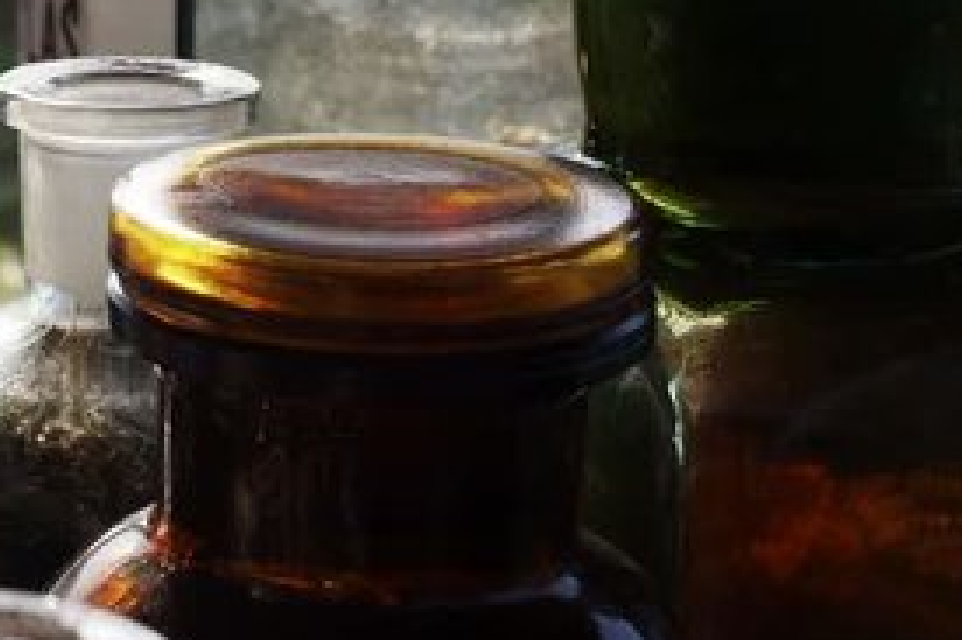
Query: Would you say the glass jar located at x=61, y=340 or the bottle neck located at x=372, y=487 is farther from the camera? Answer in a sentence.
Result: I think the glass jar.
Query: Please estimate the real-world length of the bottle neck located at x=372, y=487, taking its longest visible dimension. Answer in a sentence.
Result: I'd put the bottle neck located at x=372, y=487 at 4.8 centimeters.
